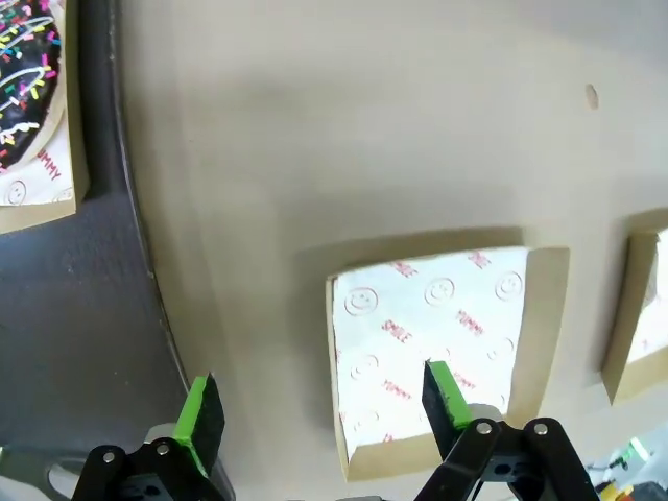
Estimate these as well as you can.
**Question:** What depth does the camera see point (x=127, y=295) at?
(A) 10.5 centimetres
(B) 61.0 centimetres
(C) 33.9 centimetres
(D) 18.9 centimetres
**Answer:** (D) 18.9 centimetres

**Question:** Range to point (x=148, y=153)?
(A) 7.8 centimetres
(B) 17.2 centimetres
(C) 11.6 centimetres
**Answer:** (B) 17.2 centimetres

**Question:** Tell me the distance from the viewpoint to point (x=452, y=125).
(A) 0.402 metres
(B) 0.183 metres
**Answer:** (B) 0.183 metres

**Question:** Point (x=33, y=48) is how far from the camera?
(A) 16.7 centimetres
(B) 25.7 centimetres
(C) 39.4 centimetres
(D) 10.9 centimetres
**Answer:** (D) 10.9 centimetres

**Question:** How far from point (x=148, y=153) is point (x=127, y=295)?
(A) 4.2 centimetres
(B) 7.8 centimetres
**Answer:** (B) 7.8 centimetres

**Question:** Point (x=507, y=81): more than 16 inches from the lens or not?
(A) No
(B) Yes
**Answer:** (A) No

